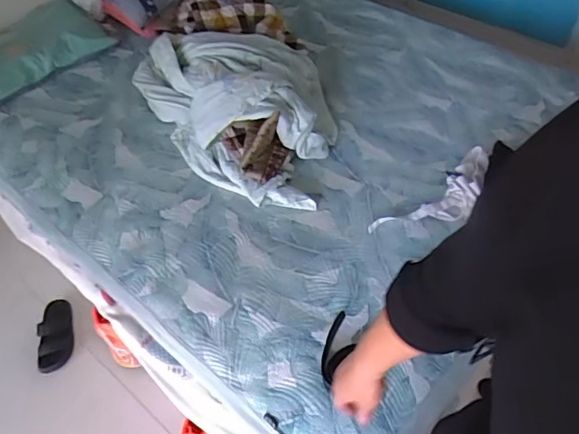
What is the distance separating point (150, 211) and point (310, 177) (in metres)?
0.49

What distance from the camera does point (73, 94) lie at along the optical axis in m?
1.75

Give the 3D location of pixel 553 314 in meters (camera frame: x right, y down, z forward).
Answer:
(0.163, 0.060, 0.302)

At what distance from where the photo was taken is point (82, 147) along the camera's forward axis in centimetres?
157.3

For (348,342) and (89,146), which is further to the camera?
(89,146)

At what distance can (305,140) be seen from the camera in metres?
1.52

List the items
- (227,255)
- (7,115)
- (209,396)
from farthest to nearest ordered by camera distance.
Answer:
(7,115) → (227,255) → (209,396)

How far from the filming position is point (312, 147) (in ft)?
5.11

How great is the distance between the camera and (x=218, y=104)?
139.4cm

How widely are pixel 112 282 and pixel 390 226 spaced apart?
772 millimetres

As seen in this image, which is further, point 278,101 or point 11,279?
point 11,279

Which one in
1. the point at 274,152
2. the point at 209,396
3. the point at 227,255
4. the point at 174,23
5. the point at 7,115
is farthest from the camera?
the point at 174,23

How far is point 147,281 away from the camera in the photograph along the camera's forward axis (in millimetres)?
1272

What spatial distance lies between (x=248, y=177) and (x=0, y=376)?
955 mm

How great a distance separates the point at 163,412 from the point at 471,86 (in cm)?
154.7

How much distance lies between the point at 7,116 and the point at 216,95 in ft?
2.65

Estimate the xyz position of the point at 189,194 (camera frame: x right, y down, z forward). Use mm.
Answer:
(-301, -69, 1462)

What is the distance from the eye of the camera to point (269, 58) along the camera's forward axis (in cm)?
156.7

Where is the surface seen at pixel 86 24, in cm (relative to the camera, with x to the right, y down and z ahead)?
(-80.0, -76.1, 189.6)

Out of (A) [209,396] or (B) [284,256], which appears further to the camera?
(B) [284,256]

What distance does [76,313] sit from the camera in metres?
1.73

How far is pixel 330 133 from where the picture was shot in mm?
1685

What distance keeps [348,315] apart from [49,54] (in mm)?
1463
